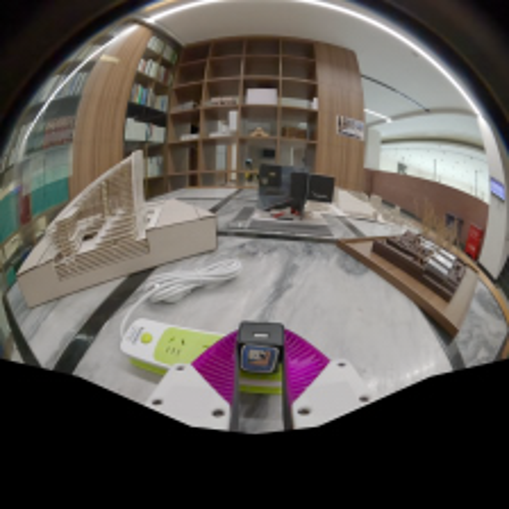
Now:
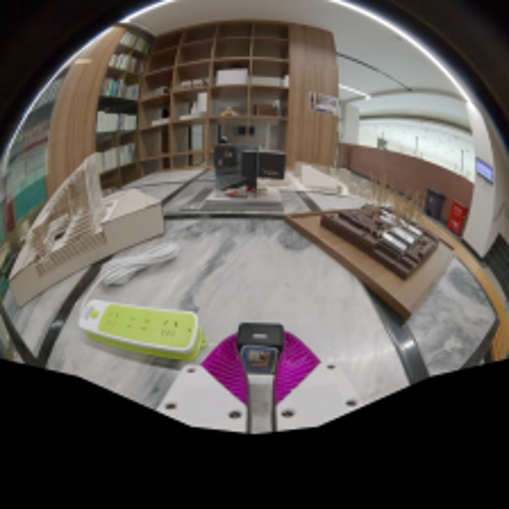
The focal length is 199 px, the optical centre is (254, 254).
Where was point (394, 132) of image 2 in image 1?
[413, 156]
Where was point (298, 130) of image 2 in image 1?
[327, 155]
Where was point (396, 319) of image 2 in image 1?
[447, 337]
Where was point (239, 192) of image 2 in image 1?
[284, 213]
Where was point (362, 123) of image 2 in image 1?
[383, 148]
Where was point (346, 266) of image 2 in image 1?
[403, 291]
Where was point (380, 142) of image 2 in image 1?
[400, 166]
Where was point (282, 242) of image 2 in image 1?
[342, 266]
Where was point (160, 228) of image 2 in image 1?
[212, 243]
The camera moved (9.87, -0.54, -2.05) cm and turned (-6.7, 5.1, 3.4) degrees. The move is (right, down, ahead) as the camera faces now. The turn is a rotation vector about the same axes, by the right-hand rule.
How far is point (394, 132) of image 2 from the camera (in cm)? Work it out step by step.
Same point in image 1: (413, 156)
Lens distortion: too large to triangulate
Estimated depth ≈ 426.6 cm
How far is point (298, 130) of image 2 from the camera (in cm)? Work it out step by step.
Same point in image 1: (327, 155)
Lens distortion: too large to triangulate
Estimated depth ≈ 225.8 cm
